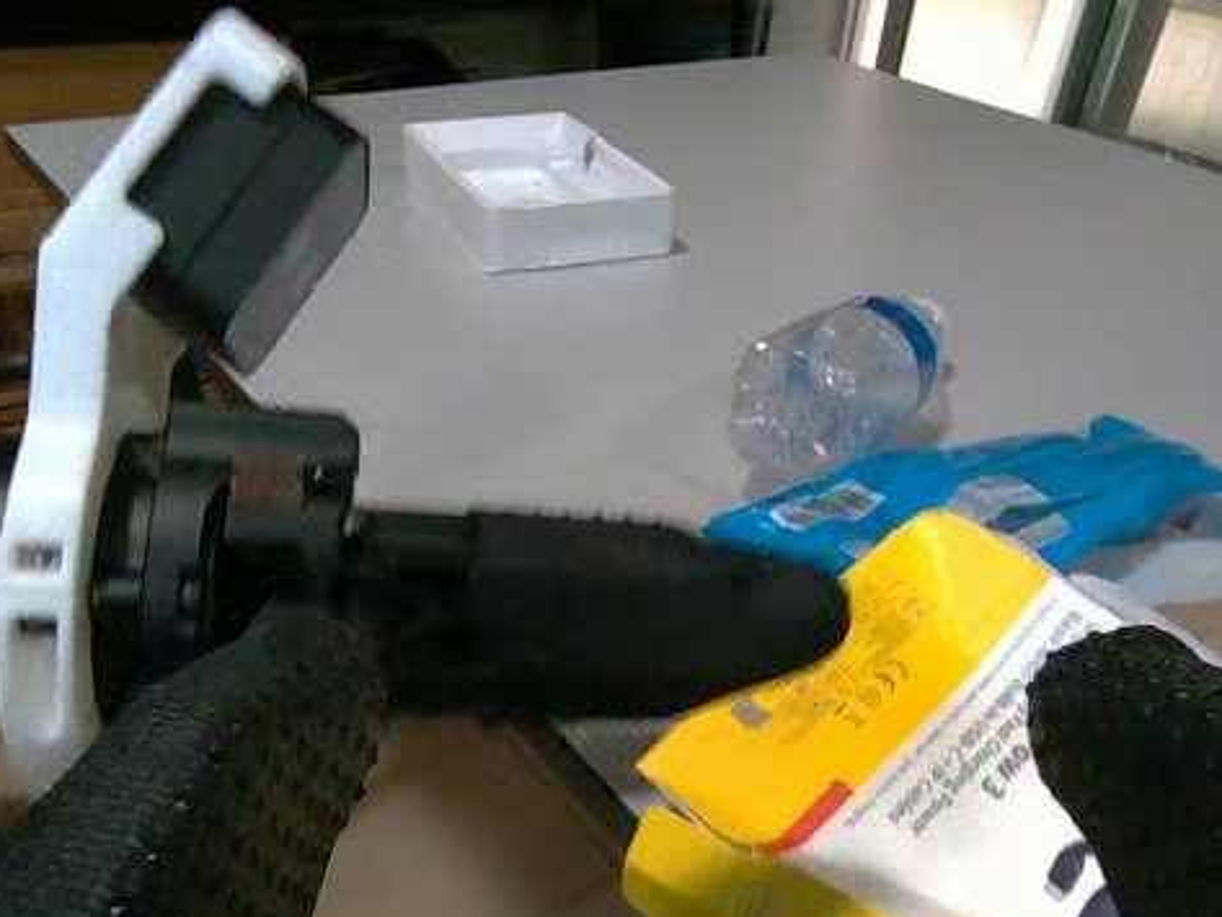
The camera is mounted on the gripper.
(1) Direction check: does moving the blue packet to the package mean going left or right in the image? Return JSON.
Solution: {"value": "left"}
(2) is the package farther from the camera than the bottle or closer? one word please
Return JSON.
Solution: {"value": "closer"}
(3) hey, quick one: if someone slid the blue packet over to the package, would it be getting closer to the camera or farther from it? Return JSON.
Solution: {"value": "closer"}
